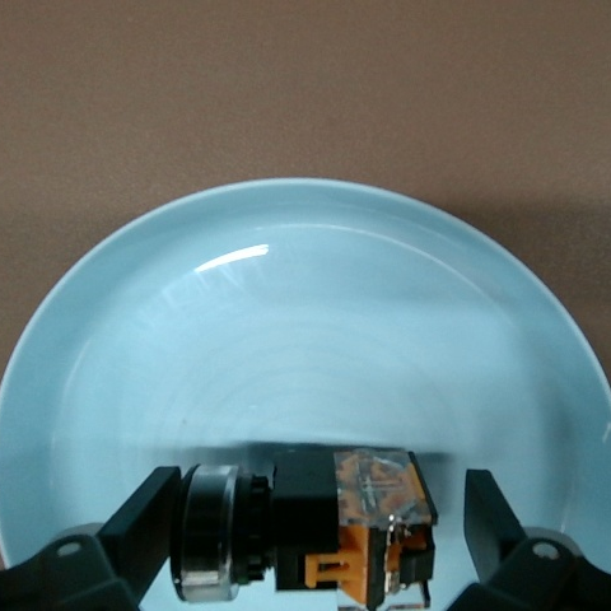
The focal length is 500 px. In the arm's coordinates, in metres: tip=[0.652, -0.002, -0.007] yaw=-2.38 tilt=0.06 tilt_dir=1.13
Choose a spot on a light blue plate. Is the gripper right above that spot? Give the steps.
Light blue plate: pixel (326, 191)
Spot straight below the gripper: (323, 497)
Error right in the image: about 0.006 m
Error up in the image: about 0.096 m
Image right, in the arm's axes = (cos(yaw), sin(yaw)) = (cos(-2.38), sin(-2.38)) = (-0.724, -0.690)
Image up, in the arm's axes = (-sin(yaw), cos(yaw)) = (0.690, -0.724)
Move = error right * image right + error up * image up = 0.006 * (-0.724, -0.690) + 0.096 * (0.690, -0.724) = (0.062, -0.074) m
Target = tip + move = (0.652, -0.002) + (0.062, -0.074) = (0.714, -0.076) m
Length of the move = sqrt(0.062^2 + (-0.074)^2) = 0.097 m
Lined up (within 0.02 m)? 0.097 >= 0.02, so no
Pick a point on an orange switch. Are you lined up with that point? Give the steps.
Orange switch: pixel (350, 516)
Spot straight below the gripper: (323, 497)
Error right in the image: about 0.012 m
Error up in the image: about 0.014 m (as if seen from straight overhead; perspective puts the point's pixel below the landing spot)
Image right, in the arm's axes = (cos(yaw), sin(yaw)) = (cos(-2.38), sin(-2.38)) = (-0.724, -0.690)
Image up, in the arm's axes = (-sin(yaw), cos(yaw)) = (0.690, -0.724)
Move = error right * image right + error up * image up = 0.012 * (-0.724, -0.690) + 0.014 * (0.690, -0.724) = (0.001, -0.018) m
Target = tip + move = (0.652, -0.002) + (0.001, -0.018) = (0.653, -0.020) m
Length of the move = sqrt(0.001^2 + (-0.018)^2) = 0.018 m
Lined up (within 0.02 m)? 0.018 < 0.02, so yes
